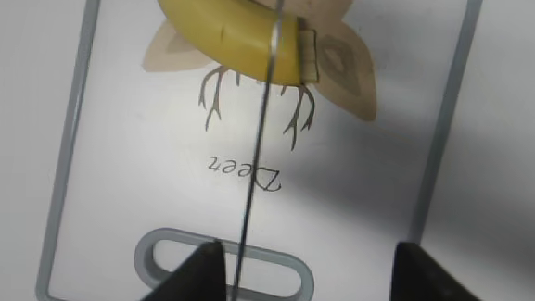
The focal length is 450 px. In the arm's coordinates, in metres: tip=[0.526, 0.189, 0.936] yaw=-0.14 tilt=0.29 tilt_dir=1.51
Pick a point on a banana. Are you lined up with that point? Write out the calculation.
Banana: at (227, 26)
Going straight down, the gripper lands at: (310, 194)
Gap right in the picture ≈ -0.042 m
Gap up in the picture ≈ 0.090 m
Picture right, in the arm's axes = (cos(yaw), sin(yaw)) = (cos(-0.14), sin(-0.14)) = (0.990, -0.140)
Picture up, in the arm's axes = (-sin(yaw), cos(yaw)) = (0.140, 0.990)
Move = gap right × picture right + gap up × picture up = -0.042 × (0.990, -0.140) + 0.090 × (0.140, 0.990) = (-0.029, 0.095) m
Goal = tip + move = (0.526, 0.189) + (-0.029, 0.095) = (0.497, 0.284) m
Distance to move = √((-0.029)² + 0.095²) = 0.099 m
Lined up (within 0.02 m)? 0.099 ≥ 0.02, so no
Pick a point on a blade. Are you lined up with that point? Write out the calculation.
Blade: at (276, 33)
Going straight down, the gripper lands at: (310, 194)
Gap right in the picture ≈ -0.017 m
Gap up in the picture ≈ 0.087 m
Picture right, in the arm's axes = (cos(yaw), sin(yaw)) = (cos(-0.14), sin(-0.14)) = (0.990, -0.140)
Picture up, in the arm's axes = (-sin(yaw), cos(yaw)) = (0.140, 0.990)
Move = gap right × picture right + gap up × picture up = -0.017 × (0.990, -0.140) + 0.087 × (0.140, 0.990) = (-0.005, 0.089) m
Goal = tip + move = (0.526, 0.189) + (-0.005, 0.089) = (0.521, 0.278) m
Distance to move = √((-0.005)² + 0.089²) = 0.089 m
Lined up (within 0.02 m)? 0.089 ≥ 0.02, so no
